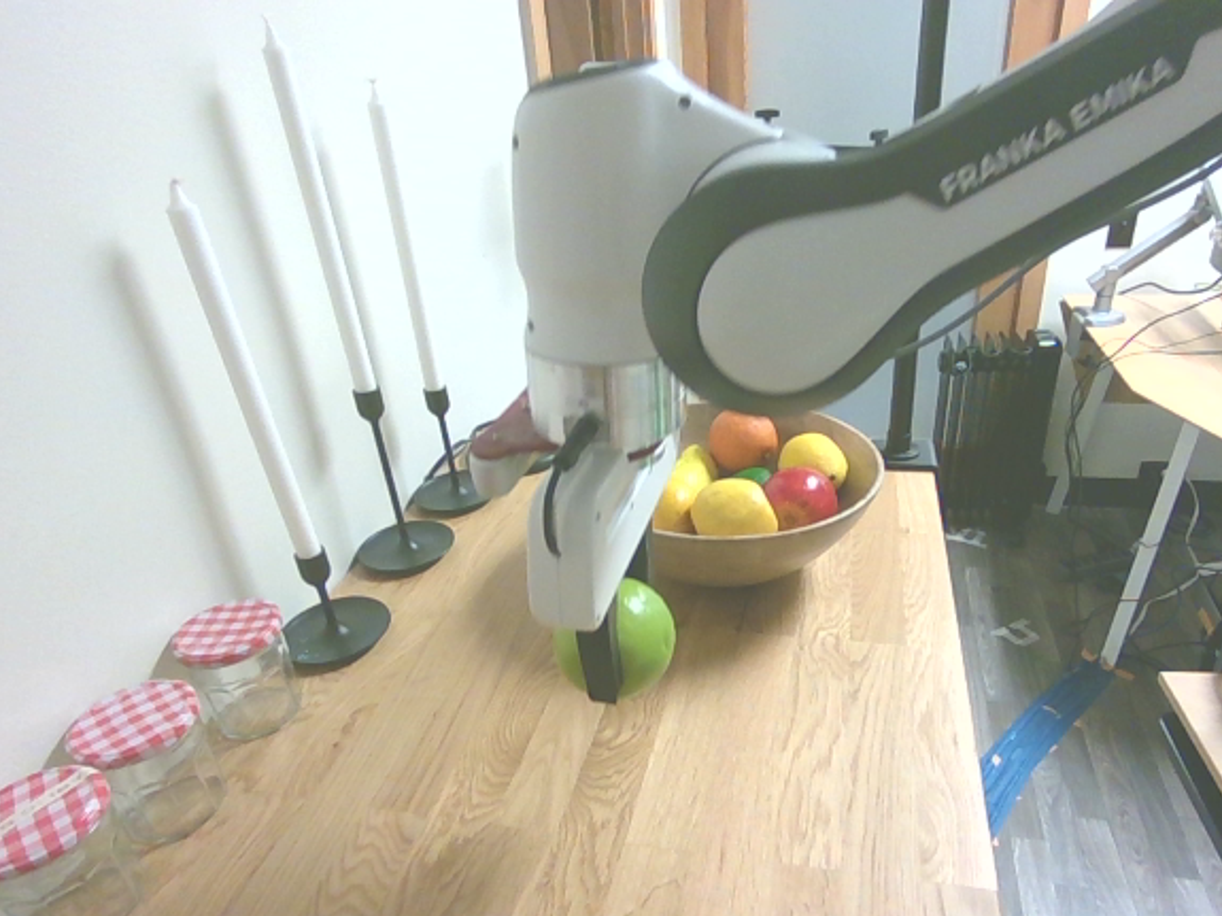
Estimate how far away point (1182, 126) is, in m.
0.289
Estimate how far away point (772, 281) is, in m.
0.301
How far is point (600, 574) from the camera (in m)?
0.421
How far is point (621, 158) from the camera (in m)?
0.371
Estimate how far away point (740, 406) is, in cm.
34.6
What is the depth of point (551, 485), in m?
0.389
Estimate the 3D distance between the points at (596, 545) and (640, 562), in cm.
15.0
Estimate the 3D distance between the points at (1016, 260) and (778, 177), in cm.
9.3
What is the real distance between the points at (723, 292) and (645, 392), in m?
0.126
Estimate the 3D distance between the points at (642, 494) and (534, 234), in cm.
16.5
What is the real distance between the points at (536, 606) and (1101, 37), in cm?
32.6
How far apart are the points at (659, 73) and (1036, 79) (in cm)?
16.0
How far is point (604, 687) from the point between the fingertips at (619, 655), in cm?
3.7
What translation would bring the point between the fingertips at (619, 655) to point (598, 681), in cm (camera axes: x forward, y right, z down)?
-3.6, -1.2, 1.0
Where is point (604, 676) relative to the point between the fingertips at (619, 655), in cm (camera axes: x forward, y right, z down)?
-4.1, -0.8, 0.6
